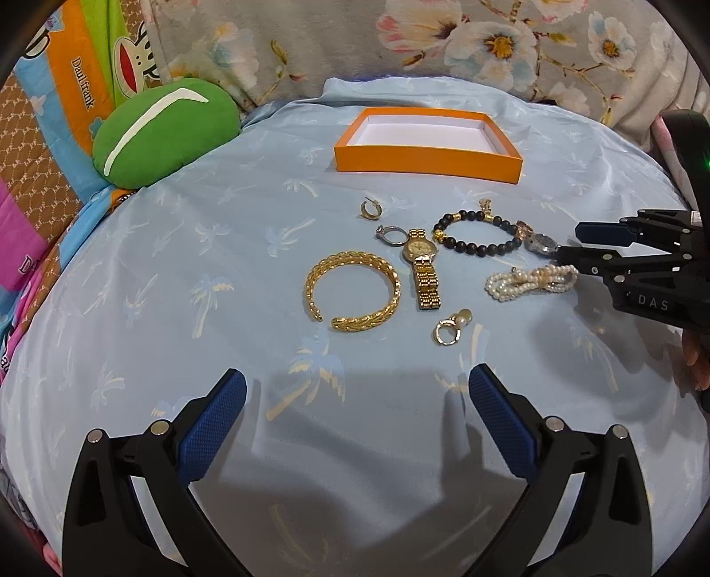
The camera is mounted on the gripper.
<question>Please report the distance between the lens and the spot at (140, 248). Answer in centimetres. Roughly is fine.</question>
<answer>Around 24 centimetres.</answer>
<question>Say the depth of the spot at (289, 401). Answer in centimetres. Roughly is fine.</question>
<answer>Around 13 centimetres.</answer>
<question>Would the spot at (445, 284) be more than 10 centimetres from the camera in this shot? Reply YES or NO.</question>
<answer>YES</answer>
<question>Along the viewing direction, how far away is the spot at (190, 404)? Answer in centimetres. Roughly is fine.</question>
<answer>The camera is 8 centimetres from the spot at (190, 404).</answer>
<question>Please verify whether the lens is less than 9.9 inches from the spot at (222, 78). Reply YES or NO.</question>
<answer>NO</answer>
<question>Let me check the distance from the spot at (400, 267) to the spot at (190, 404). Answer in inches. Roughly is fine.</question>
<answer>It comes to 6 inches.</answer>
